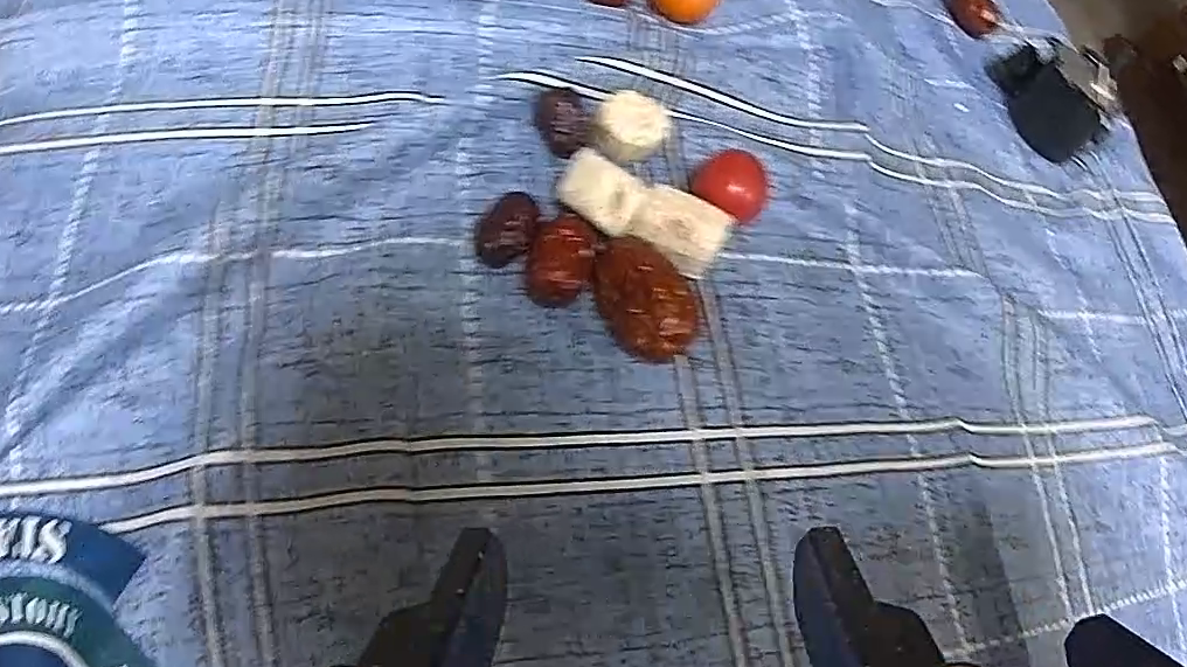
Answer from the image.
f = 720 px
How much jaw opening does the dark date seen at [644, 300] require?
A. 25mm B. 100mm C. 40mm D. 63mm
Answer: C.
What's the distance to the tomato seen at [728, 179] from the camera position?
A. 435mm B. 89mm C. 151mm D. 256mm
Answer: D.
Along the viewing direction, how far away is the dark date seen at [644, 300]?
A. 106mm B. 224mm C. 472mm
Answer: B.
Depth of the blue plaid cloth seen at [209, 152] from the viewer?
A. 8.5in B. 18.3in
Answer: A.
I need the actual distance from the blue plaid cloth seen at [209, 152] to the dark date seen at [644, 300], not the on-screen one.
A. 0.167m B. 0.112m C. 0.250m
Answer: A.
